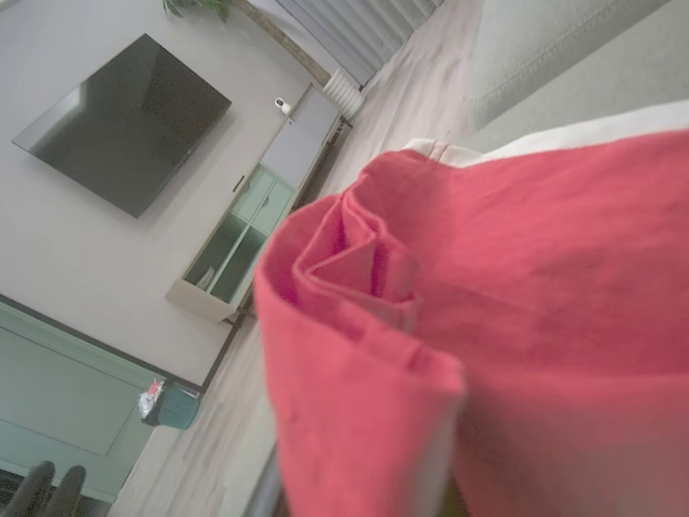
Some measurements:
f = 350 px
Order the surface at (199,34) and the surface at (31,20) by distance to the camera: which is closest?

The surface at (31,20)

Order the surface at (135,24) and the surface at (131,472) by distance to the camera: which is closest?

The surface at (131,472)

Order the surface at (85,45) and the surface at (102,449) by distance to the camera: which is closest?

The surface at (102,449)

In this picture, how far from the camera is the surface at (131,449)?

2.14m

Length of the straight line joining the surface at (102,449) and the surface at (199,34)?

3.08m

